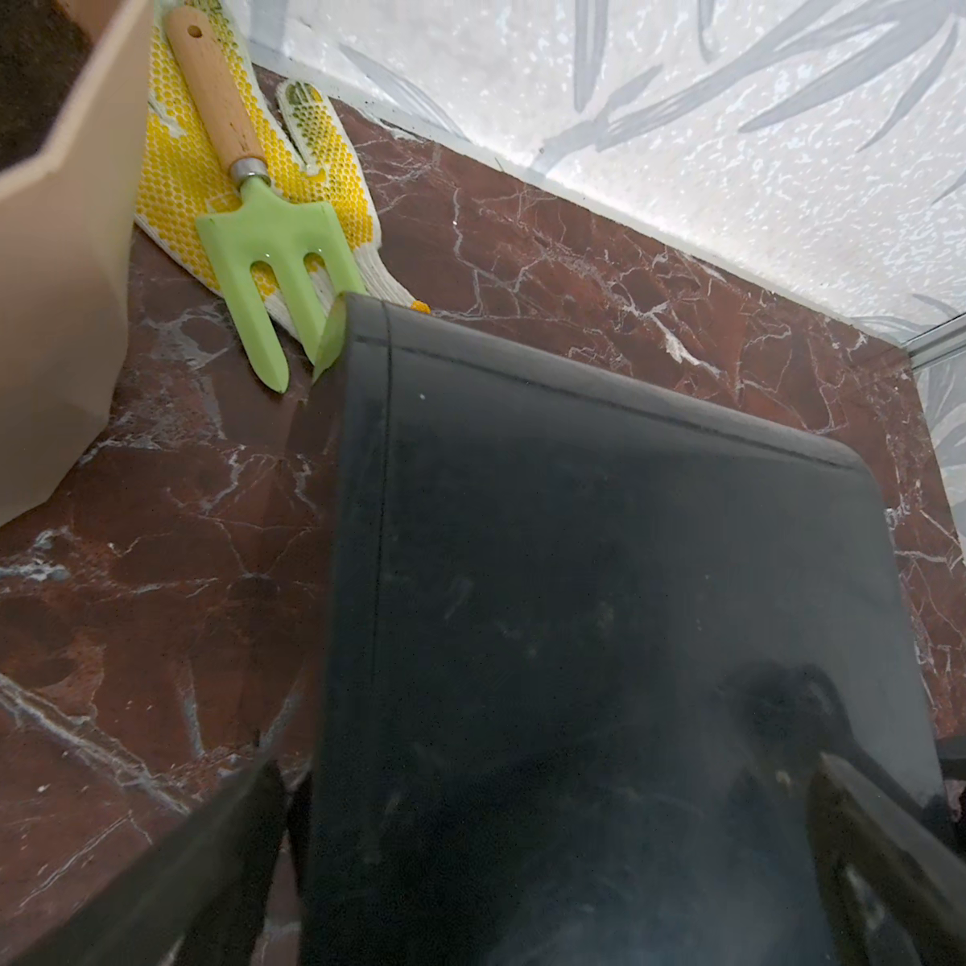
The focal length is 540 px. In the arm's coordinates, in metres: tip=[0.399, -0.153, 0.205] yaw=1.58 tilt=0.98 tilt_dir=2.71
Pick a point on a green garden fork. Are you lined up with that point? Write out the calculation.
Green garden fork: pixel (270, 233)
Going straight down, the gripper lands at: (531, 784)
Offset right in the picture ~ -0.061 m
Offset up in the picture ~ 0.228 m
Picture right, in the arm's axes = (cos(yaw), sin(yaw)) = (cos(1.58), sin(1.58)) = (-0.009, 1.000)
Picture up, in the arm's axes = (-sin(yaw), cos(yaw)) = (-1.000, -0.009)
Move = offset right * picture right + offset up * picture up = -0.061 * (-0.009, 1.000) + 0.228 * (-1.000, -0.009) = (-0.227, -0.063) m
Goal = tip + move = (0.399, -0.153) + (-0.227, -0.063) = (0.172, -0.216) m
Length of the move = sqrt((-0.227)**2 + (-0.063)**2) = 0.236 m
Lined up (within 0.02 m)? 0.236 >= 0.02, so no
